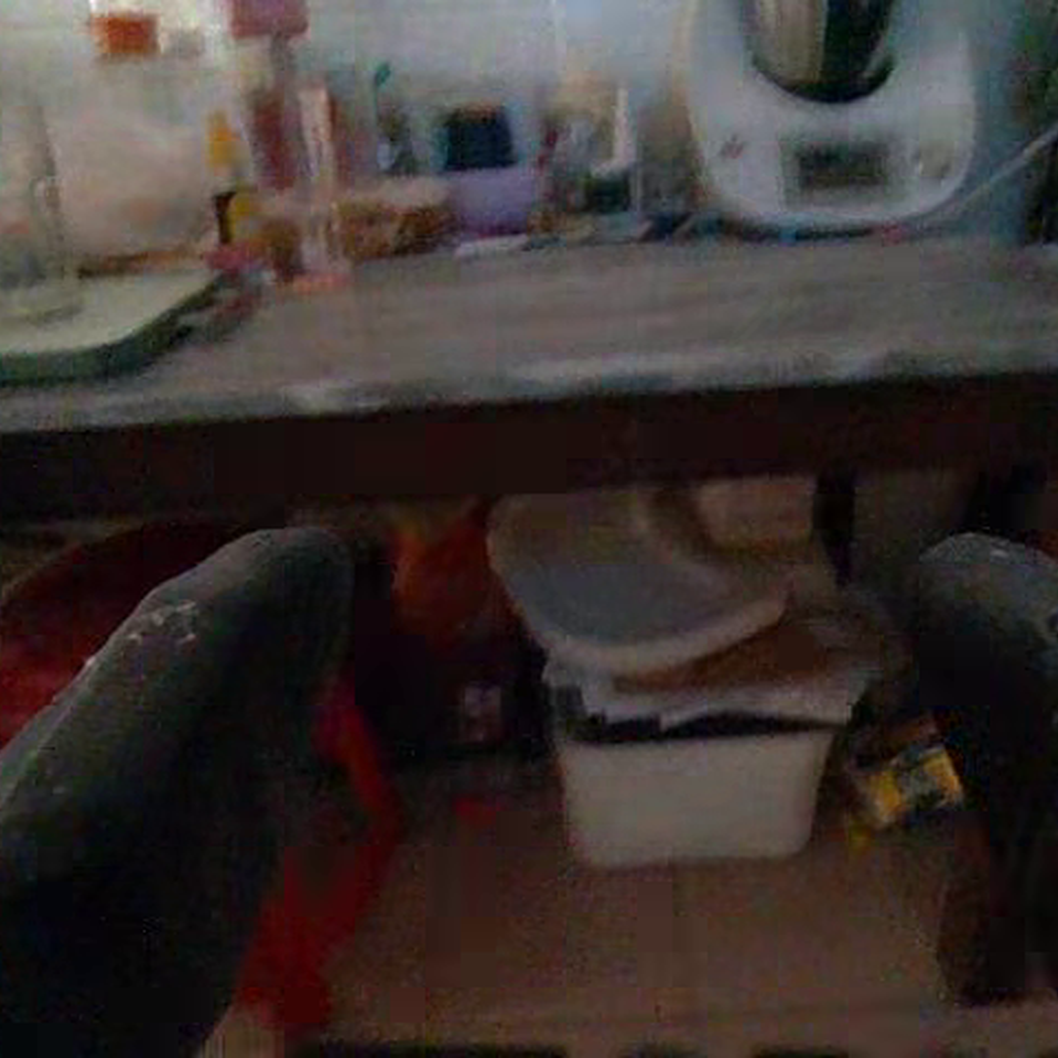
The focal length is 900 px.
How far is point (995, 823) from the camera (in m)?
0.080
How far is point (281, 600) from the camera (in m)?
0.083
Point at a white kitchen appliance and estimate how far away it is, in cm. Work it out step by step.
Location: (794, 164)
Edge pixels: (688, 115), (977, 115)
Size in the image = 977 - 688 = 289 px
True size: about 28.7 cm
Depth = focal length * true size / size in the image = 900 * 28.7 / 289 = 89.4 cm
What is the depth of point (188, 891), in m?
0.065
